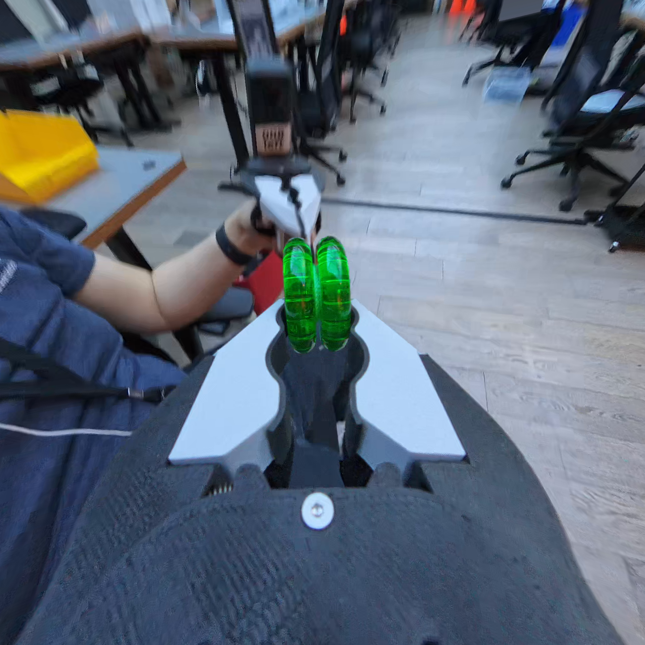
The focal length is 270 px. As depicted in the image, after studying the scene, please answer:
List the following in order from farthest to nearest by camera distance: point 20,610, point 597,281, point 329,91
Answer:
point 329,91 > point 597,281 > point 20,610

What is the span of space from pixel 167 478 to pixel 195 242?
193.5 cm

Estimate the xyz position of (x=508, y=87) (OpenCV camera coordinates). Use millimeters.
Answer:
(1863, -2351, 2711)

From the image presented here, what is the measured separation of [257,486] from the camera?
5.6 cm

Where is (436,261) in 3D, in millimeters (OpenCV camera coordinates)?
(629, -333, 1488)

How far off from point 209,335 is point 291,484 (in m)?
1.08

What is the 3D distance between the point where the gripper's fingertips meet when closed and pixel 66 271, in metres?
0.36

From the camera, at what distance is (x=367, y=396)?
0.256 ft

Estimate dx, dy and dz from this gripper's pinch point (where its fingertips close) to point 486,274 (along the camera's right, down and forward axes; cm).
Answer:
(85.4, -23.7, 125.2)

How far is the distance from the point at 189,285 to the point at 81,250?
13.2 centimetres

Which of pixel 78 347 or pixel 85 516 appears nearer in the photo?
pixel 85 516

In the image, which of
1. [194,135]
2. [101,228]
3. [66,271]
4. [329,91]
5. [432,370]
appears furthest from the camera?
[194,135]

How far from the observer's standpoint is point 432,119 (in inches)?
106.12

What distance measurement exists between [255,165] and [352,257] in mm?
1304

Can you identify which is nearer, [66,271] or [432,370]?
[432,370]

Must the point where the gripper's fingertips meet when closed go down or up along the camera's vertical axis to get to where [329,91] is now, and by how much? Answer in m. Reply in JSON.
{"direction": "up", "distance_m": 1.471}

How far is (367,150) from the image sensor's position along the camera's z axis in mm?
2380

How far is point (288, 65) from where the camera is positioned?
253 mm

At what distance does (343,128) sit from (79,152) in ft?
8.79

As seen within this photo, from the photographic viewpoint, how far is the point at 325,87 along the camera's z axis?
1643 mm

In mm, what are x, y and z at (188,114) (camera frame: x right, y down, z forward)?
(-1617, -2518, 3269)

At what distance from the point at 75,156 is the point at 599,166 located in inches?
101.67

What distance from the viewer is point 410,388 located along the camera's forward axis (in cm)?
8.1

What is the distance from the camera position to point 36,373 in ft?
0.77

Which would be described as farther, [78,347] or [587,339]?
[587,339]

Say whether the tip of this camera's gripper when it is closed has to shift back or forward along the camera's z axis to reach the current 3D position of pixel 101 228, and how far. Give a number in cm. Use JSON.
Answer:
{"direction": "forward", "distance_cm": 41.3}

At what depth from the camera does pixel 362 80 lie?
3583 mm
